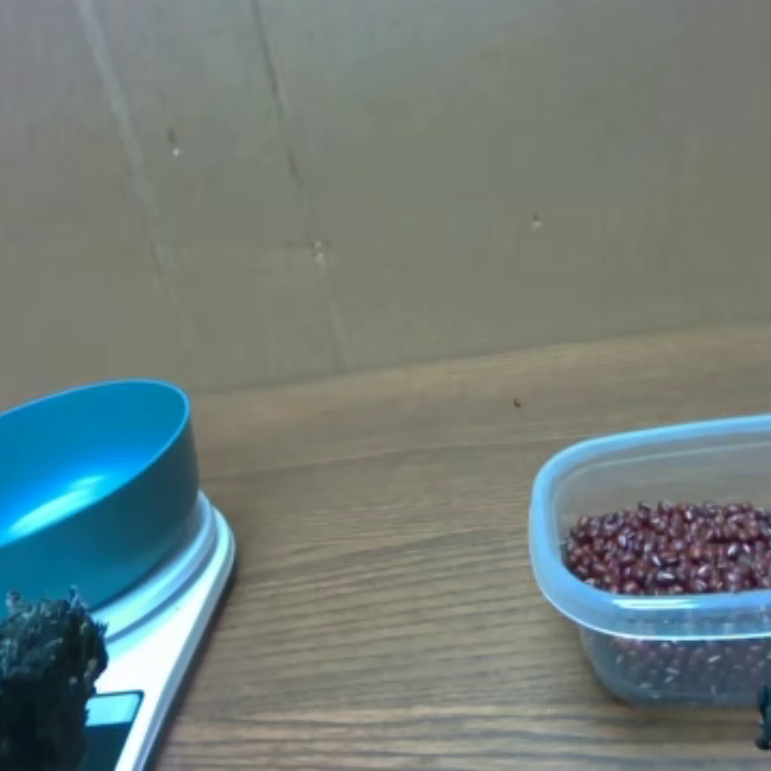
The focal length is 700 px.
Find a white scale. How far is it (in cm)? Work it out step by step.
Pixel: (159, 613)
Endpoints: (93, 609), (194, 655)
Span in pixels = sqrt((194 - 93)^2 + (655 - 609)^2) = 111 px
Actual span: about 5.4 cm
Distance = focal length * actual span / span in pixels = 700 * 5.4 / 111 = 34.1 cm
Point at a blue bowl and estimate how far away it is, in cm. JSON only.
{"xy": [7, 482], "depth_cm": 41.4}
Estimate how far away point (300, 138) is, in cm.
56.7
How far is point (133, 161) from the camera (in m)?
0.584
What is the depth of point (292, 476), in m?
0.500
